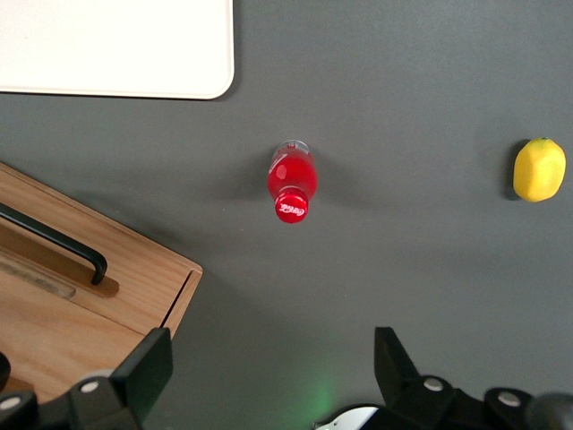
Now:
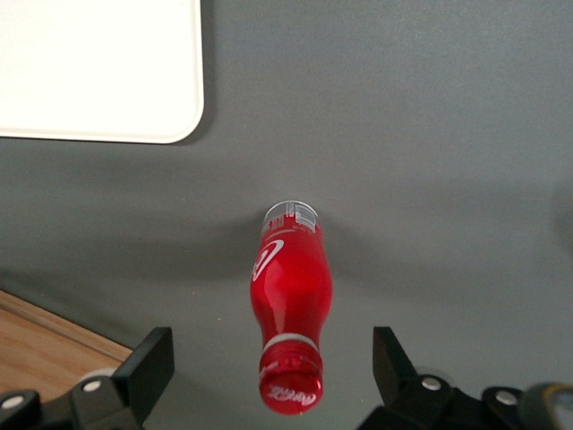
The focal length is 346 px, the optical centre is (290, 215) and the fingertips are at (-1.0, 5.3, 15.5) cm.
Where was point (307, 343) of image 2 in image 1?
[301, 190]
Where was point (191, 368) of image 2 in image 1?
[220, 268]
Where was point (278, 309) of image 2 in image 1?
[283, 178]
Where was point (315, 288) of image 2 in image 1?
[305, 173]
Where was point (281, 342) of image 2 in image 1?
[285, 188]
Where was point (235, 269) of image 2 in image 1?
[254, 191]
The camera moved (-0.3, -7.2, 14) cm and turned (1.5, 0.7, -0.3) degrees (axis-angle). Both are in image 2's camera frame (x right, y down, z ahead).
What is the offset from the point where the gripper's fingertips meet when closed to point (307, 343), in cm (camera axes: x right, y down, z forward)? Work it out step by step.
Match in image 1: (301, 190)
Lens distortion: small
With the camera's turn undone = (301, 190) rotated by (-1.5, -0.7, 0.3) degrees = (297, 199)
Shift in y = 199 - 343 = -144 px
Pixels from centre = 199 - 215 = -16 px
Depth = (focal length * move down - pixels from centre * move ahead) / shift = (346 * (-7.2) - (-16) * 14) / (-144) = (-2491.2 - (-224)) / (-144) = -2267.2 / (-144) = 15.7 cm
Right of the camera = (x - centre x) * depth / focal length = (307 - 290) * 15.7 / 346 = 0.8 cm
Down from the camera = (y - centre y) * depth / focal length = (343 - 215) * 15.7 / 346 = 5.8 cm
From the fingertips = (right, down, depth) - fingertips = (0.8, 5.8, 15.7) - (-1.0, 5.3, 15.5) = (1.8, 0.5, 0.2) cm
Between the fingers? yes
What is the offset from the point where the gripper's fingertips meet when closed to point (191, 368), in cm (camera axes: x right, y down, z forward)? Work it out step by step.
Match in image 1: (220, 268)
Lens distortion: small
With the camera's turn undone = (220, 268) rotated by (-1.5, -0.7, 0.3) degrees = (215, 277)
Shift in y = 277 - 368 = -91 px
Pixels from centre = 277 - 215 = 62 px
Depth = (focal length * move down - pixels from centre * move ahead) / shift = (346 * (-7.2) - 62 * 14) / (-91) = (-2491.2 - 868) / (-91) = -3359.2 / (-91) = 36.9 cm
Right of the camera: about -10.7 cm
Down from the camera: about 16.5 cm
From the fingertips = (right, down, depth) - fingertips = (-10.7, 16.5, 36.9) - (-1.0, 5.3, 15.5) = (-9.7, 11.2, 21.4) cm
Between the fingers? no
